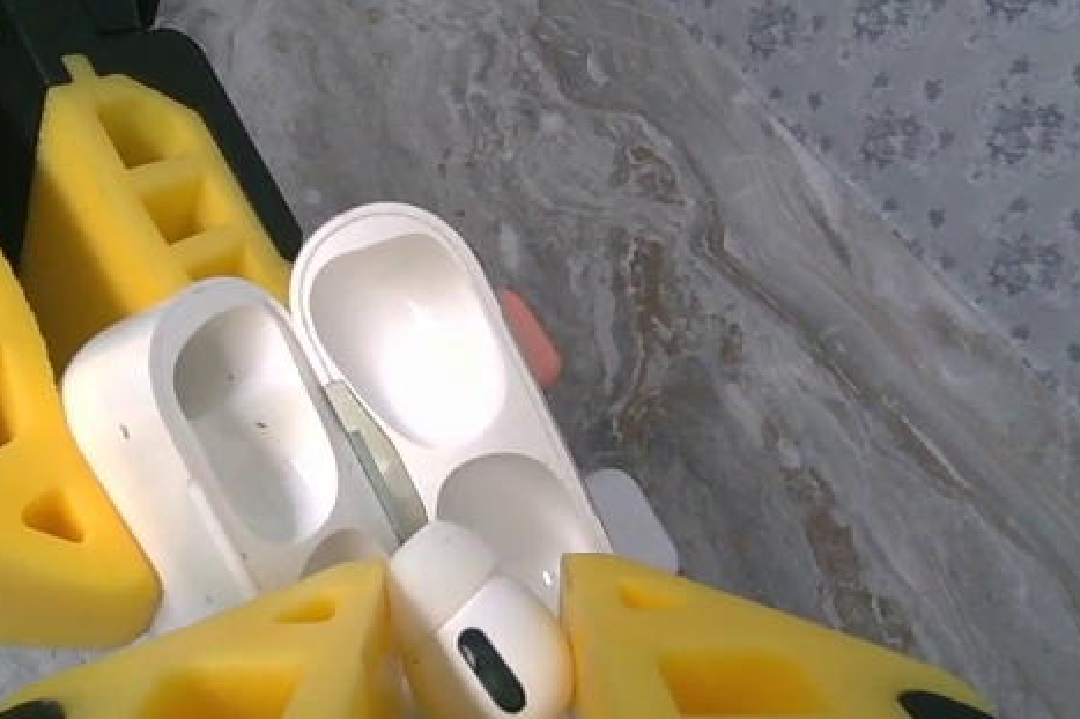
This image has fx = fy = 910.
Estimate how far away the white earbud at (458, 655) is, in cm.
8.2
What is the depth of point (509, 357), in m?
0.101
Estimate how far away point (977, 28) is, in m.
0.533
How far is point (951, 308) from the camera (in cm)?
57.1
